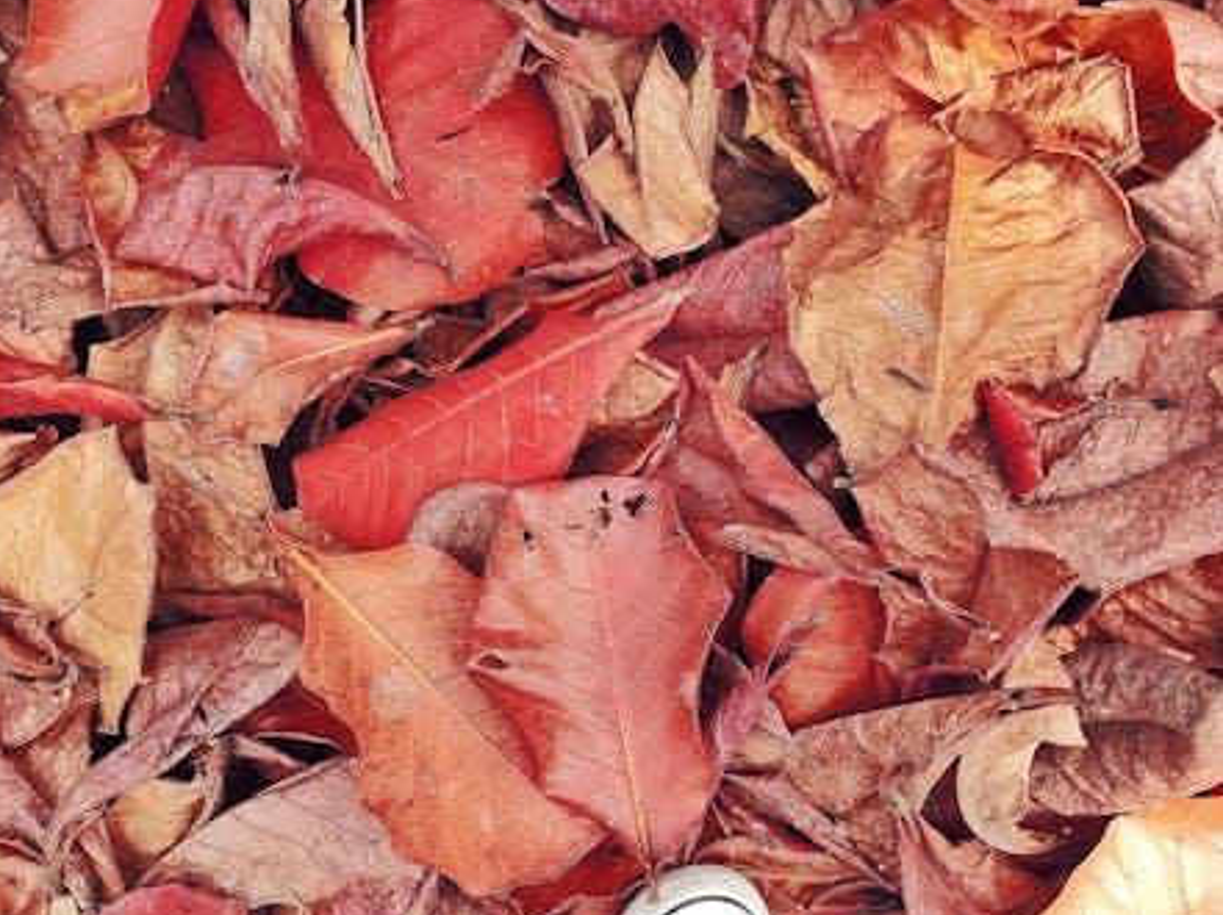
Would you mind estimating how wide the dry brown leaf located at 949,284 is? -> 0.19 metres.
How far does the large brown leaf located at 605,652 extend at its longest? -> 0.21 metres.
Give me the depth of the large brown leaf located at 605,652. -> 1.22 metres.
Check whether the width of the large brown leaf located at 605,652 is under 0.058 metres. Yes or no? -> No.
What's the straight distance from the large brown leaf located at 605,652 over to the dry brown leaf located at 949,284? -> 0.26 metres.
